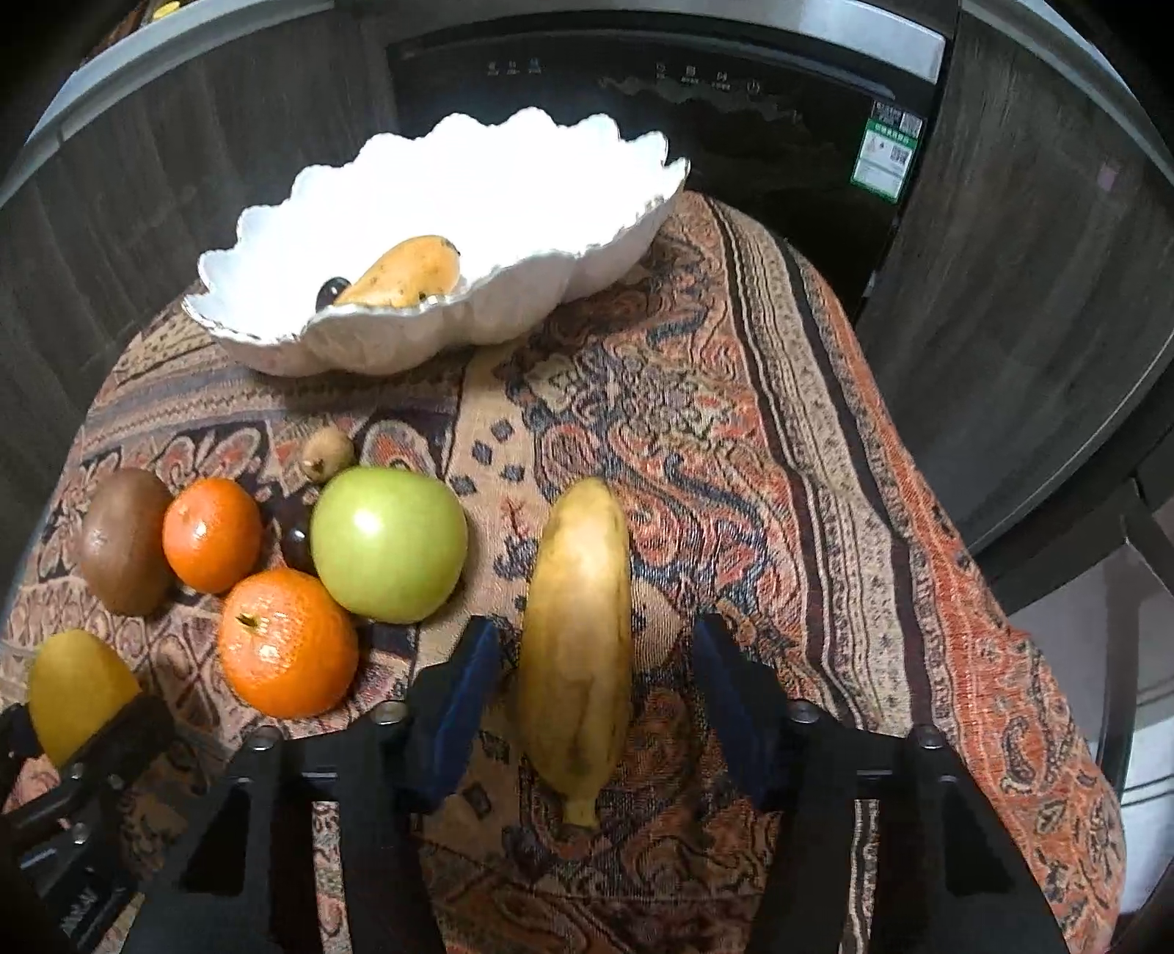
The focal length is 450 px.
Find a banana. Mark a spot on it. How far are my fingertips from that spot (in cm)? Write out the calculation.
Where the fingertips would meet: pixel (596, 629), depth ≈ 12.9 cm
Banana: pixel (577, 624), depth ≈ 11.2 cm
Forward = object depth - fingertip depth = 11.2 - 12.9 = -1.7 cm
Right of the fingertips ≈ -0.5 cm
Down from the fingertips ≈ -0.6 cm
Distance = √(forward² + right² + down²) = √((-1.7)² + (-0.5)² + (-0.6)²) = 1.9 cm
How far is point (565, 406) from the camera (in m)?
0.18
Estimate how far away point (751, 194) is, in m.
0.33
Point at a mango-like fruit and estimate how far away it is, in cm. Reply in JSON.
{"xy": [417, 269], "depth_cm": 17.5}
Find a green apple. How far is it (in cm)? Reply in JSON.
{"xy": [389, 534], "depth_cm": 11.1}
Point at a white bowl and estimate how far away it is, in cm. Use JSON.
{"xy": [548, 210], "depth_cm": 25.4}
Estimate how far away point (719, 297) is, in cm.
22.1
